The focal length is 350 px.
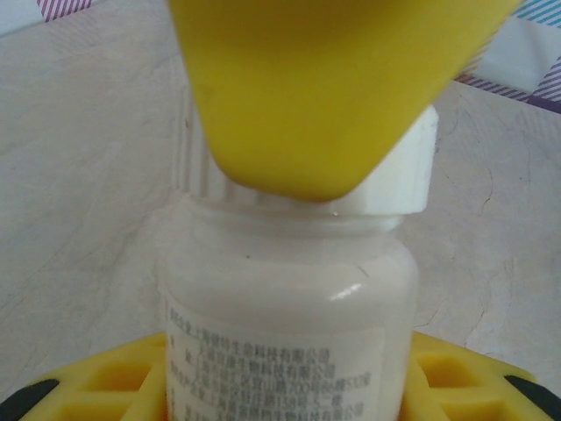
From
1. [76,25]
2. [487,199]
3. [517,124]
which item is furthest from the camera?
[76,25]

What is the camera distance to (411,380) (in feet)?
0.199

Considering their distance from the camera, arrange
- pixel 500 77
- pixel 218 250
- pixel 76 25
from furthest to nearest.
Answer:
pixel 500 77, pixel 76 25, pixel 218 250

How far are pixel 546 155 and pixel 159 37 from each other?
507 mm

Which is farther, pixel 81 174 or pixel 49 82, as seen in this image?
pixel 49 82

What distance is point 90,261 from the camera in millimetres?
238

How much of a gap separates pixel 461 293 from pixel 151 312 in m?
0.220

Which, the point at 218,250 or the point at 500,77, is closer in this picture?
the point at 218,250

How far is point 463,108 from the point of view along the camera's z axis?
0.434 meters

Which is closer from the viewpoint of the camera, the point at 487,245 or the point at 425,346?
the point at 425,346

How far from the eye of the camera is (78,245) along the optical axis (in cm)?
24.6

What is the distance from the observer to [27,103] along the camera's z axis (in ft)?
1.134

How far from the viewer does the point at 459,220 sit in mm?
302

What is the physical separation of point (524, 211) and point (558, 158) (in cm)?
12.3

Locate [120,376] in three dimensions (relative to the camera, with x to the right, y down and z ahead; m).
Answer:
(-0.031, 0.033, 0.067)

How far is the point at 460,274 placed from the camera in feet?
0.864

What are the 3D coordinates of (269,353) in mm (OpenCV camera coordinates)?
(-1, 20, 48)

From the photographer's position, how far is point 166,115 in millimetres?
357

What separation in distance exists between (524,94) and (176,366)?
63.1 cm

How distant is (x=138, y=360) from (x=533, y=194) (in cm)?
39.2

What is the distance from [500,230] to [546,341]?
98mm

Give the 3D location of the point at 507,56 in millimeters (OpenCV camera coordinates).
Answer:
(334, -224, 491)

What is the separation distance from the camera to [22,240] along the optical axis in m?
0.243
